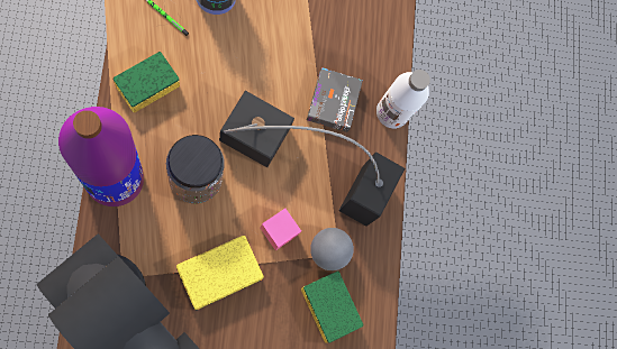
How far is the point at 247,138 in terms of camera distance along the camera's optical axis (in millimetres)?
1183

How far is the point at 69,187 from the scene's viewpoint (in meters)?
2.071

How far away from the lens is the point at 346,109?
4.122 feet

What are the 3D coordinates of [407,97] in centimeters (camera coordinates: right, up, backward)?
(15.0, 11.8, -116.1)

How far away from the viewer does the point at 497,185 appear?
223.9 centimetres

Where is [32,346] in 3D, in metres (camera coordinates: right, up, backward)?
(-0.691, -0.430, -1.975)

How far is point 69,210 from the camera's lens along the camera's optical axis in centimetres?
205.9

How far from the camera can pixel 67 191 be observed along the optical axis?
6.787 ft

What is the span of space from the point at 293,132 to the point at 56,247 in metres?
1.027

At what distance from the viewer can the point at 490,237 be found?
2.202 m

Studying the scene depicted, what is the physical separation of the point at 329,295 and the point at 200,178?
270mm

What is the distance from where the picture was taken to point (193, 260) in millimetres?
1164

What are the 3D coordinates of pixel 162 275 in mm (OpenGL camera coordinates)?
(-222, -154, -1187)

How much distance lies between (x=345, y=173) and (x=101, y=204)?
0.385m

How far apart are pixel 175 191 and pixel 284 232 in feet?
0.575

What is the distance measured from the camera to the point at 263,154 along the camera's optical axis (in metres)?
1.182
